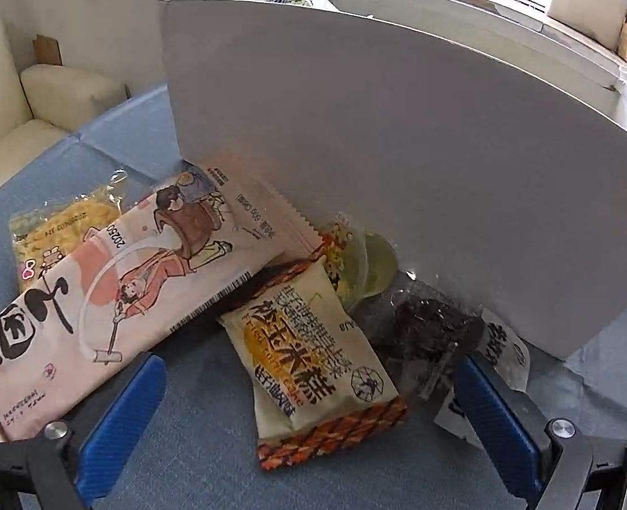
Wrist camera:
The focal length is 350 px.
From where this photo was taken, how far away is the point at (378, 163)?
14.5 centimeters
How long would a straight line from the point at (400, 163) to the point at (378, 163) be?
1.0 centimeters
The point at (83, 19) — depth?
56.9 centimeters
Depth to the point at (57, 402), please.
10.1 centimeters
